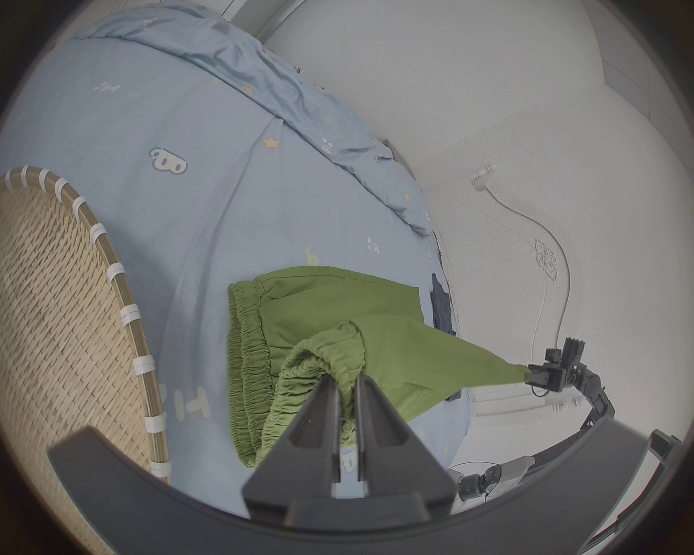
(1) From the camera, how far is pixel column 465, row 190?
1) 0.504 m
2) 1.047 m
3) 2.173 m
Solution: 2
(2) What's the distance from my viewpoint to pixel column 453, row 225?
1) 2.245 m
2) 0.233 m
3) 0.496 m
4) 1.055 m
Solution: 4
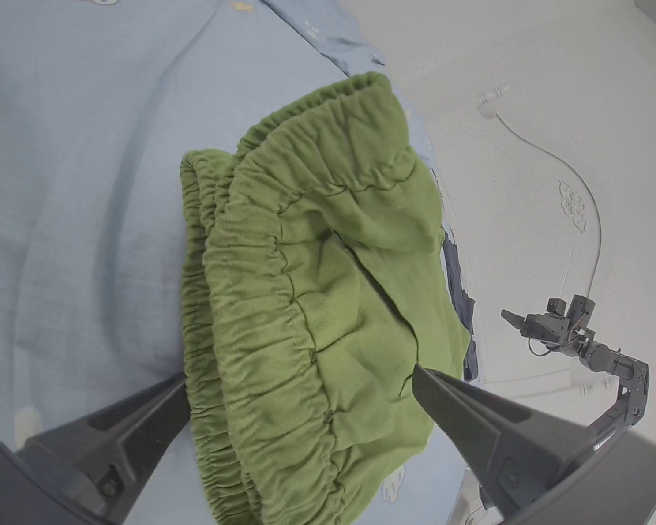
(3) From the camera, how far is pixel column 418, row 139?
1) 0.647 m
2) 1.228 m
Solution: 1
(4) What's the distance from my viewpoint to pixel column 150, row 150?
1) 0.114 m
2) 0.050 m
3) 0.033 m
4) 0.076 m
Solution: 4
